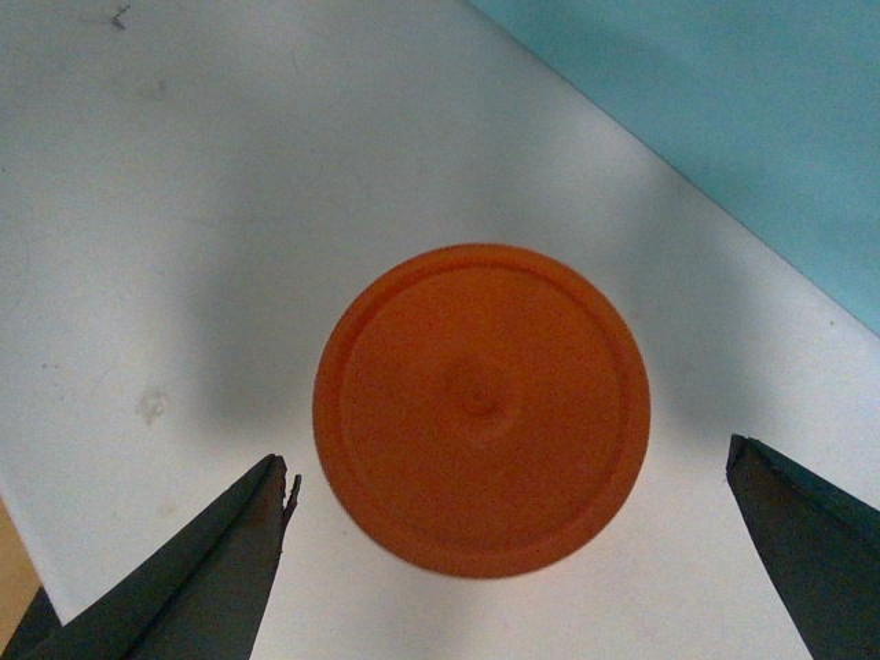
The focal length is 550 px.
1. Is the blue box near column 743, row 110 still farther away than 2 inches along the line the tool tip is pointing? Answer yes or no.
yes
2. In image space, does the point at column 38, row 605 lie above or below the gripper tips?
The point at column 38, row 605 appears below the gripper tips in the 2D image.
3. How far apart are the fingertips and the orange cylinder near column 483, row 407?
The straight-line distance between the gripper tips and the orange cylinder near column 483, row 407 is 2.9 centimetres.
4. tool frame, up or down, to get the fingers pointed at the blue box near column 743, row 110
For pointing at the blue box near column 743, row 110, the required vertical shift in gripper coordinates is up.
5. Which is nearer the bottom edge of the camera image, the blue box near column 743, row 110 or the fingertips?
The fingertips are nearer the bottom of the camera image than the blue box near column 743, row 110.
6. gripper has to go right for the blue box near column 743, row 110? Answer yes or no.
yes
